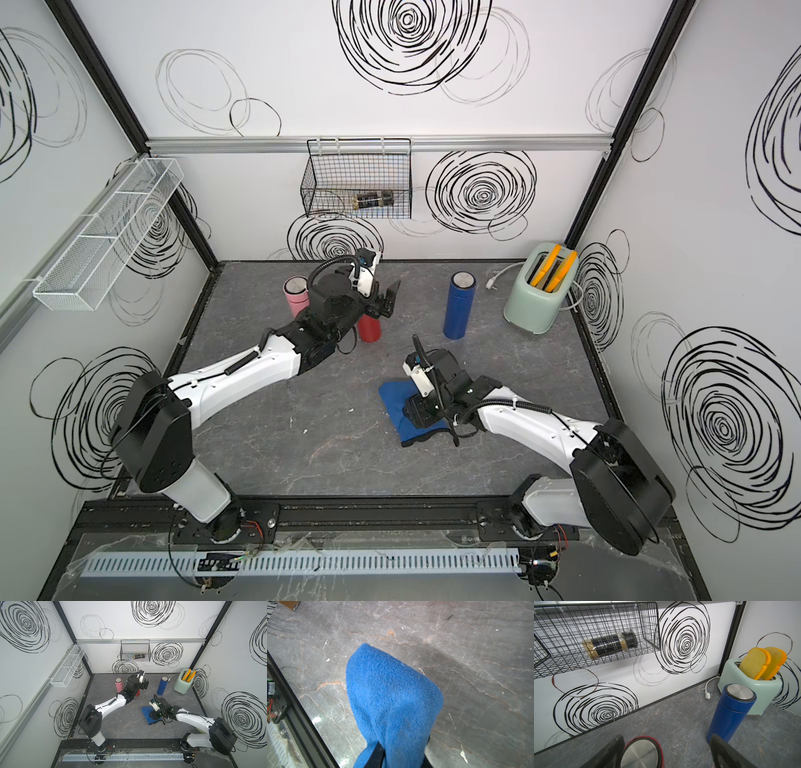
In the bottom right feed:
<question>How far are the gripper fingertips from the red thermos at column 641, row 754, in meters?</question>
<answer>0.065</answer>
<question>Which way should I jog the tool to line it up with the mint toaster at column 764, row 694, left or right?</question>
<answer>right</answer>
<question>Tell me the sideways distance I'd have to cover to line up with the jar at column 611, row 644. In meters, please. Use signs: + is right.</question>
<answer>-0.121</answer>
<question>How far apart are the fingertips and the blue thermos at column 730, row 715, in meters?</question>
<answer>0.198</answer>
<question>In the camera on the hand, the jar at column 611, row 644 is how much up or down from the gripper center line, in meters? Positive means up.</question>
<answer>0.071</answer>
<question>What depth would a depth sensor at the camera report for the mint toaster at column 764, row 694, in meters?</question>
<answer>0.329</answer>
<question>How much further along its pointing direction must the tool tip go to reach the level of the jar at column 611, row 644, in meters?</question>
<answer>0.156</answer>
